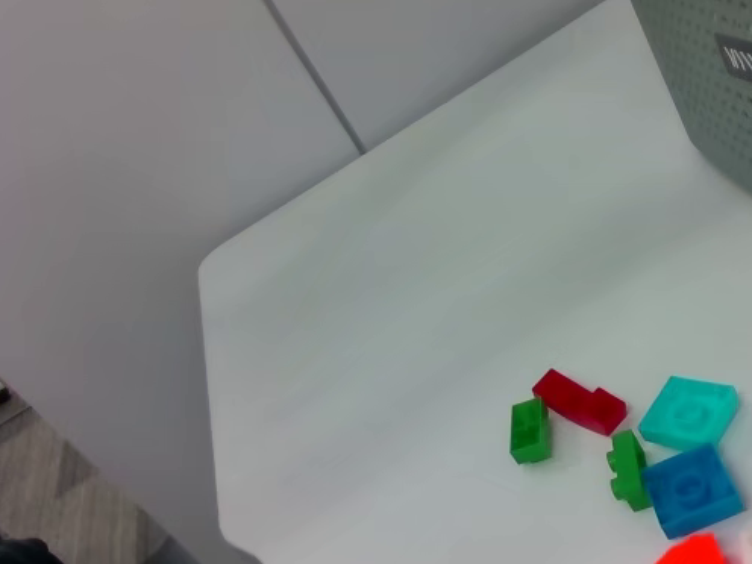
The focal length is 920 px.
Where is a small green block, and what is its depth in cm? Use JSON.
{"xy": [529, 448], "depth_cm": 42.1}
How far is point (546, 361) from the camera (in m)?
0.48
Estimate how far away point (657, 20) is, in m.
0.47
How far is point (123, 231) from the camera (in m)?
0.81
